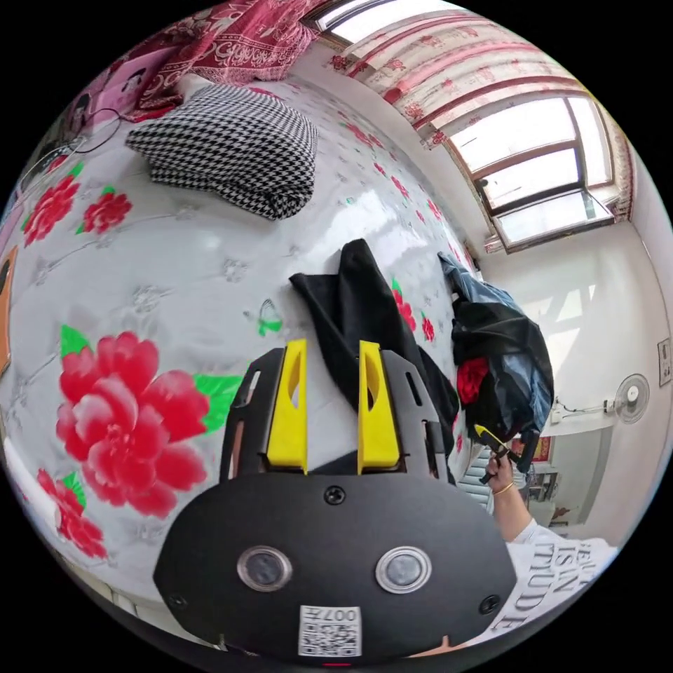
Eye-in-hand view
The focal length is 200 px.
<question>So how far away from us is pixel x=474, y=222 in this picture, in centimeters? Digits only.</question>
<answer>150.5</answer>
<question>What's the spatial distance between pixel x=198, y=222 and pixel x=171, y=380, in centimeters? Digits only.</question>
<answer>21.3</answer>
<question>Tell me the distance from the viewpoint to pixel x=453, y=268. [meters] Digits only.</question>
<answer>0.811</answer>
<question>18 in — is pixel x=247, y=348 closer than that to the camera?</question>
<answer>Yes</answer>
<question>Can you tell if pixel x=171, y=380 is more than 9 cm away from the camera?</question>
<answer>Yes</answer>
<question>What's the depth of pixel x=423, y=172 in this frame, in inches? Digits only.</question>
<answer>44.9</answer>
